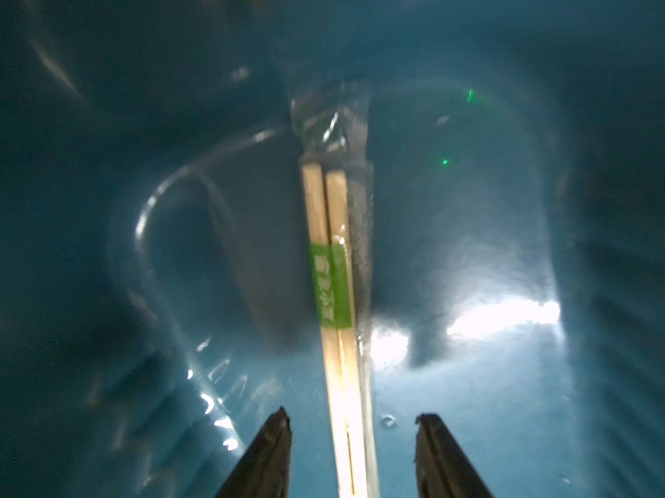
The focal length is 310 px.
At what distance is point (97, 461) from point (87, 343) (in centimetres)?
3.1

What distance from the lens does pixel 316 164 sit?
0.089m

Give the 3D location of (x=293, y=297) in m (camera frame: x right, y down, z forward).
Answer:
(-0.013, 0.015, 0.106)

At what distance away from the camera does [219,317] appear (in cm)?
11.2

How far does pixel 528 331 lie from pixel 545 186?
0.043 meters

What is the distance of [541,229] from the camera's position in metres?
0.085

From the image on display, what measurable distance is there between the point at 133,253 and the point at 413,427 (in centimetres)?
11.3

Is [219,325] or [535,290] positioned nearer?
[535,290]

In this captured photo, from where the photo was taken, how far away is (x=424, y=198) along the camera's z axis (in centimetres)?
8.8

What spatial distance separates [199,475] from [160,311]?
0.060 metres

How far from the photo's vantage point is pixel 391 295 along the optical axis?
0.327ft

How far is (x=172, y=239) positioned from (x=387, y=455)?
109mm

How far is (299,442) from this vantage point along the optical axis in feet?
0.417

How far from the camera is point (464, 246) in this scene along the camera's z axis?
9.0cm

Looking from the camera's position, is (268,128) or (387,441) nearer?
(268,128)

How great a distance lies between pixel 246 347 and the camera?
0.115 m

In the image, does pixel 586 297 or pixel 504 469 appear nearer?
pixel 586 297

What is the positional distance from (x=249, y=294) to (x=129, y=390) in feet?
0.150

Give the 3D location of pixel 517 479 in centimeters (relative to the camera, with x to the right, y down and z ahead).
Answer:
(7.2, 8.3, 11.5)

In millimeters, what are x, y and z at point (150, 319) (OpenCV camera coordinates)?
(-62, 23, 112)

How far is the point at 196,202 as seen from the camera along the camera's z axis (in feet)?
0.326
